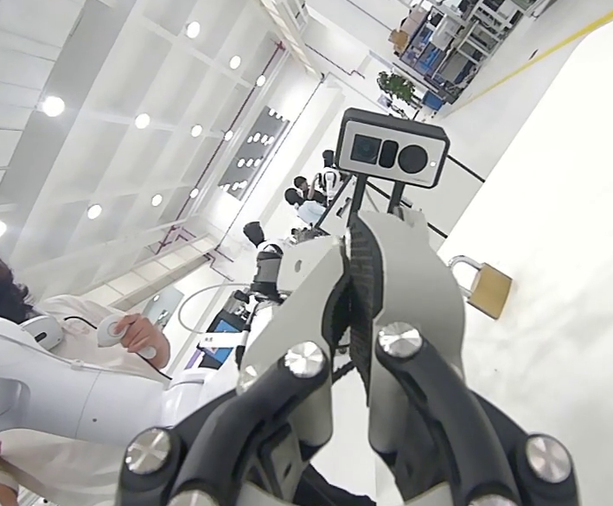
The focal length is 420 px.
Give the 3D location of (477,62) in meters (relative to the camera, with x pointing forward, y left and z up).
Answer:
(5.094, -2.219, 2.453)

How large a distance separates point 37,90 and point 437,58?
176.98 inches

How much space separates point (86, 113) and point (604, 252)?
458.9 cm

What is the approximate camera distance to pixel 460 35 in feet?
16.396

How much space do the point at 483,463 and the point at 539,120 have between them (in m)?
0.600

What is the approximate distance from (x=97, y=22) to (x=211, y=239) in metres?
3.499

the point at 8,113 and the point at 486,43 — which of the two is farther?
the point at 486,43

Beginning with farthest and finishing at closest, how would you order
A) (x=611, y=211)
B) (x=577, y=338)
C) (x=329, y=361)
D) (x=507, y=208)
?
(x=507, y=208) → (x=611, y=211) → (x=577, y=338) → (x=329, y=361)

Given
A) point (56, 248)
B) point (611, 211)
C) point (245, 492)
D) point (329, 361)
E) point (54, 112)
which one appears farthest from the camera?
point (56, 248)

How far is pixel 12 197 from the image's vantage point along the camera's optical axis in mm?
3825

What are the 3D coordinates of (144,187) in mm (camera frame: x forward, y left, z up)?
(5715, 2199, 910)

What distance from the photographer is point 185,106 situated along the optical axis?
5.371 metres

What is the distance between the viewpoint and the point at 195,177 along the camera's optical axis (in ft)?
20.929

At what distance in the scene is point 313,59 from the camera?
5.937 meters

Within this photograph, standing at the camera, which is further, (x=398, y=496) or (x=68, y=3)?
(x=68, y=3)

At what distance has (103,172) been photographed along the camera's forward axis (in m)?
4.726

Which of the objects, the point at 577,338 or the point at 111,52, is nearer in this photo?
the point at 577,338

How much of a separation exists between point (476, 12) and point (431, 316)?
5.892 metres

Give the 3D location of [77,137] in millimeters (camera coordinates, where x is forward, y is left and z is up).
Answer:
(4083, 2256, 1141)

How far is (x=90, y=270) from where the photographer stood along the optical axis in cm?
552.9

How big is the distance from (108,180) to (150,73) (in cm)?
134.7

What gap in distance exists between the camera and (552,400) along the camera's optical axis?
24.3 centimetres

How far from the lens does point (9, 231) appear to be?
399.4 cm
